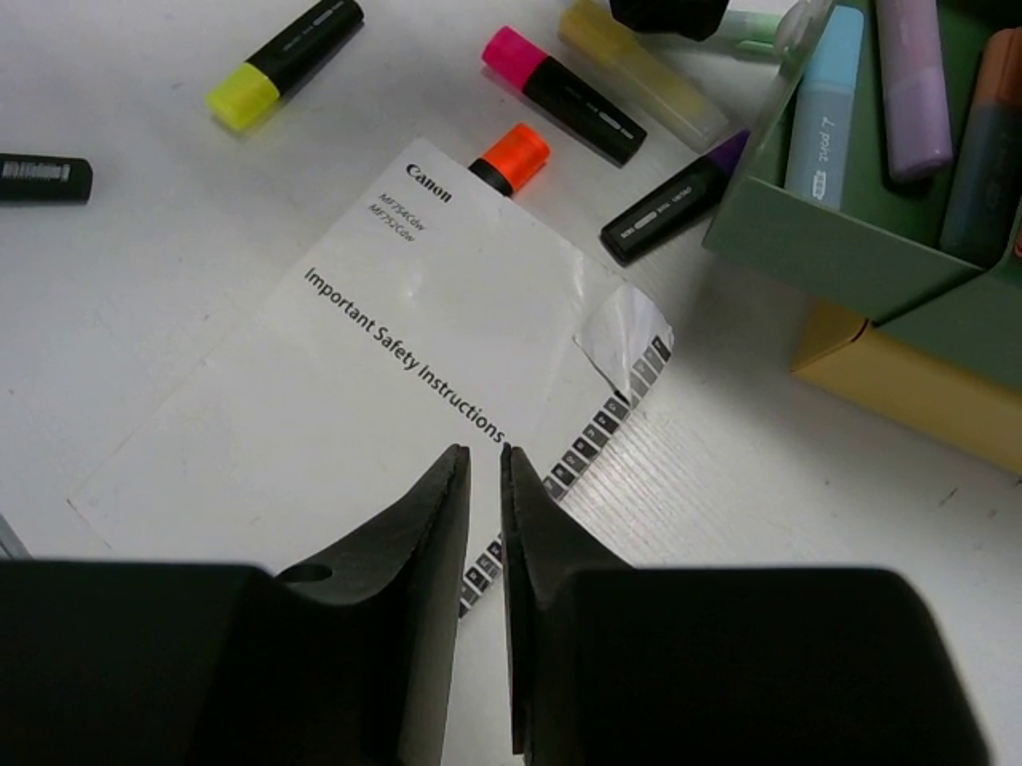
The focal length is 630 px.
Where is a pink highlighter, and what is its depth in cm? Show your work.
Position in the image: (545, 80)
Edge pixels: (490, 41), (635, 151)
Size in the image = √((635 - 490)² + (151 - 41)²) = 182 px
True size ≈ 10.5 cm
Distance = focal length × true size / size in the image = 630 × 10.5 / 182 = 36.3 cm
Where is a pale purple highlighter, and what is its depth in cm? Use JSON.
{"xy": [920, 150], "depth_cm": 26.0}
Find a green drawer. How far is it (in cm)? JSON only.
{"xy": [867, 256], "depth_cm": 22.0}
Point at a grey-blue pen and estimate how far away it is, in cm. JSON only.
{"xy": [818, 155], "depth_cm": 26.2}
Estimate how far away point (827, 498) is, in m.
0.322
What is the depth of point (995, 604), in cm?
31.4
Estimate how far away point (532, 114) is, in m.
0.365
